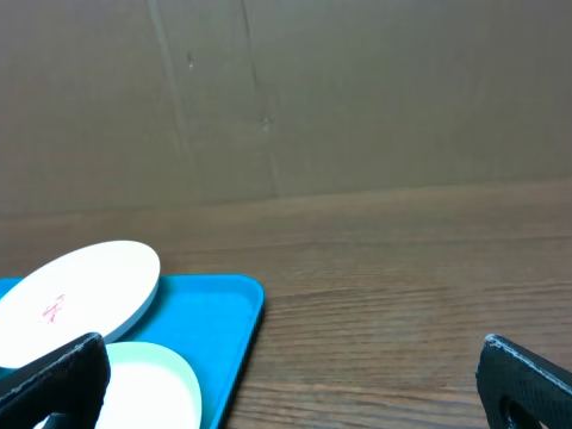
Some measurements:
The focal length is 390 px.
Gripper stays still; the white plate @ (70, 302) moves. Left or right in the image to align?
Right
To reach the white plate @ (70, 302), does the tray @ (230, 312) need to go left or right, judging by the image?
Left
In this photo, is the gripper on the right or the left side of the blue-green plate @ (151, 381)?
Right
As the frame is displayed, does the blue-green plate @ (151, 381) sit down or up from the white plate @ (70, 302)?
Down
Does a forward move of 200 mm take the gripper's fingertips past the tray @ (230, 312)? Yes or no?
No
